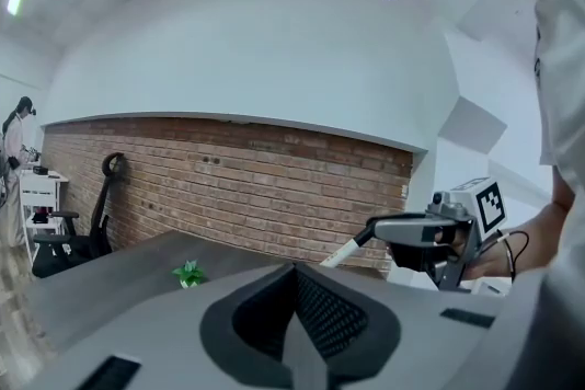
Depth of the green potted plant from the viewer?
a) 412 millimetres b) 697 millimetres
a)
